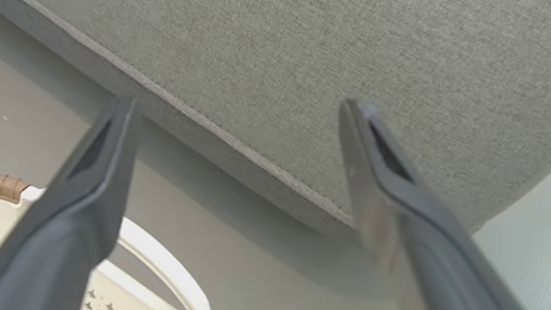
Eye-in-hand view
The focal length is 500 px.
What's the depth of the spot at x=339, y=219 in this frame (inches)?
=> It's 14.7 inches away.
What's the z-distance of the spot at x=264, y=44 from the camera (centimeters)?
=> Looks like 29.5 centimeters.
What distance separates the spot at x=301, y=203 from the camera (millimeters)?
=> 386 millimeters, roughly.
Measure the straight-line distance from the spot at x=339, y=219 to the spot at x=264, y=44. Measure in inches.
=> Around 5.7 inches, point to point.
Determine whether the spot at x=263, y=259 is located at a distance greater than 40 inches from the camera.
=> nope
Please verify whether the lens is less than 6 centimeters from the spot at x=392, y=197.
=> nope
